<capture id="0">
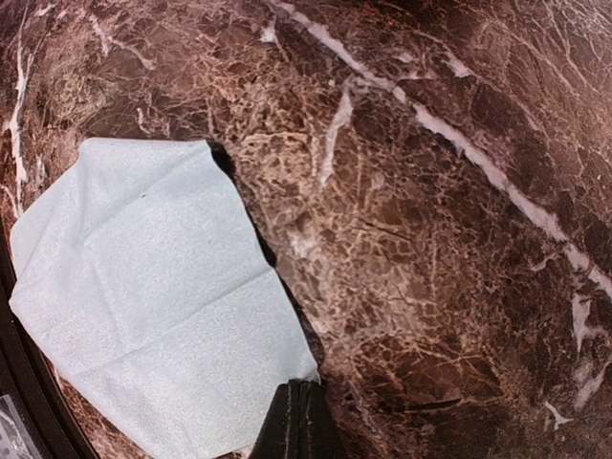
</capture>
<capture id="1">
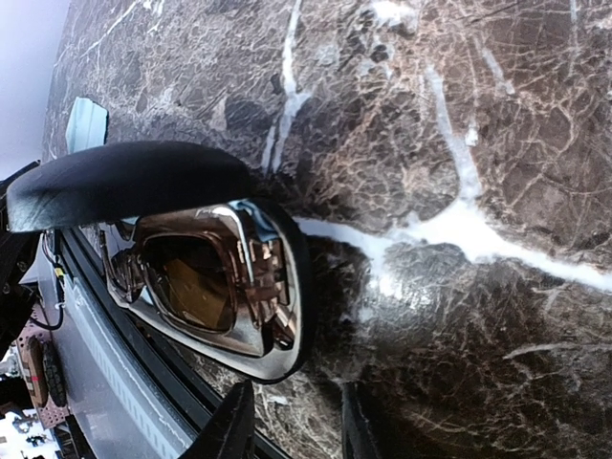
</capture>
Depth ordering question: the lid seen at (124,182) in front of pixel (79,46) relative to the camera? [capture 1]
Yep.
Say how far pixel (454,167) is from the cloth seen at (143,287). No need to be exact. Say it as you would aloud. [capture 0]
Eleven centimetres.
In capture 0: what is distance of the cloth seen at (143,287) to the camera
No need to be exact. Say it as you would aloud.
Eleven centimetres.
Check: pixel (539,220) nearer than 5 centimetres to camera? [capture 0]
Nope.
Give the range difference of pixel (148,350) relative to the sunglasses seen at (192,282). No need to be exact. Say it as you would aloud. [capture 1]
Nine centimetres.
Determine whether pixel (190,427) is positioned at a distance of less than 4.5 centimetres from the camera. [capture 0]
Nope.
